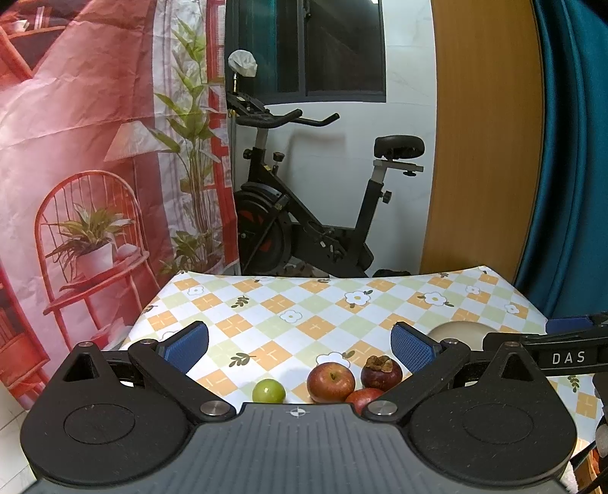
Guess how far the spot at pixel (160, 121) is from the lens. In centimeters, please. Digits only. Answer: 84.4
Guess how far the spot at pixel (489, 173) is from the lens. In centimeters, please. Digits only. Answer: 60.1
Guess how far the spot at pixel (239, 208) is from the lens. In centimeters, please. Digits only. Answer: 139.7
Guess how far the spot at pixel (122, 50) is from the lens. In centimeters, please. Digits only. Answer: 60.4
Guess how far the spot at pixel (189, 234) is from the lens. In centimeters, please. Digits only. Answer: 109.4
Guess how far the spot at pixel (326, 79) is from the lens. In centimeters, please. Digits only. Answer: 132.7
